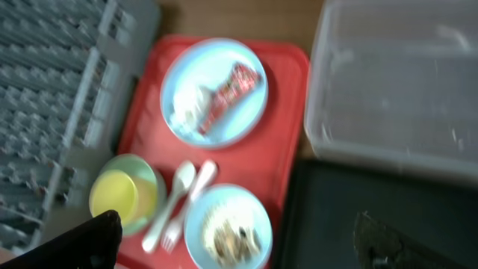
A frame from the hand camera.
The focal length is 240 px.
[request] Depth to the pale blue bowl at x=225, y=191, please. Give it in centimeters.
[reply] 33.7
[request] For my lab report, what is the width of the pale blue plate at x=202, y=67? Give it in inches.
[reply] 7.2
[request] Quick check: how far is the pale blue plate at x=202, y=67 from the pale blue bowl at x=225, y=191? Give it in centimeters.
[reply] 22.4
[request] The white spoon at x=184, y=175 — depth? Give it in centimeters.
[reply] 39.2
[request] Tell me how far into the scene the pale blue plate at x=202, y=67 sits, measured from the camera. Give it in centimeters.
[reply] 43.1
